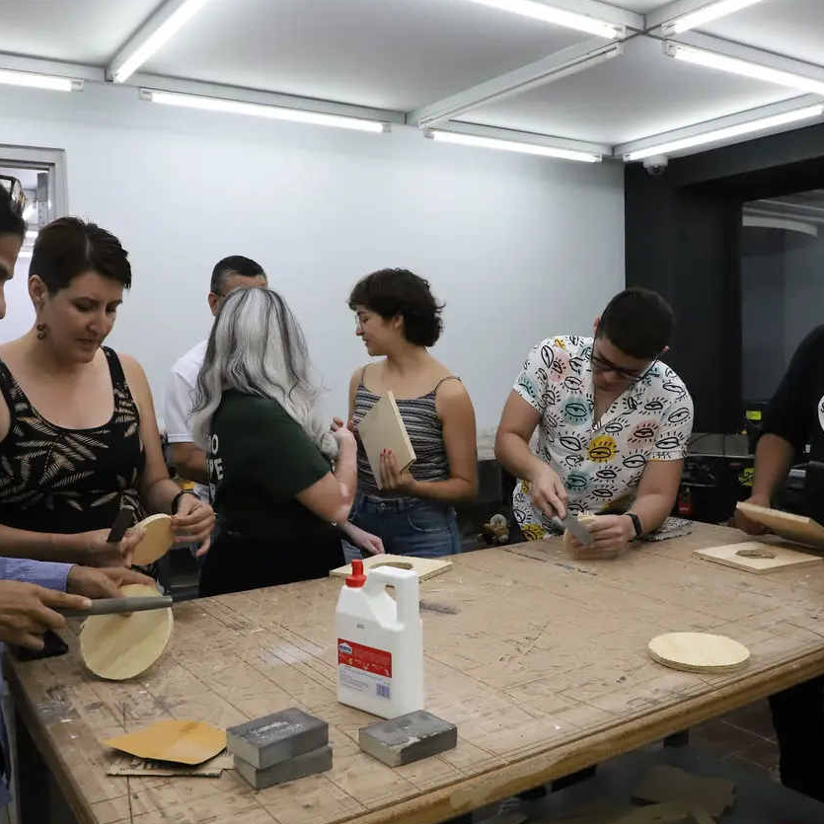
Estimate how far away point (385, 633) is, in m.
1.193
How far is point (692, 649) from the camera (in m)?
1.400
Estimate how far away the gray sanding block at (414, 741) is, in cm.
109.0
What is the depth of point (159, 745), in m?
1.099
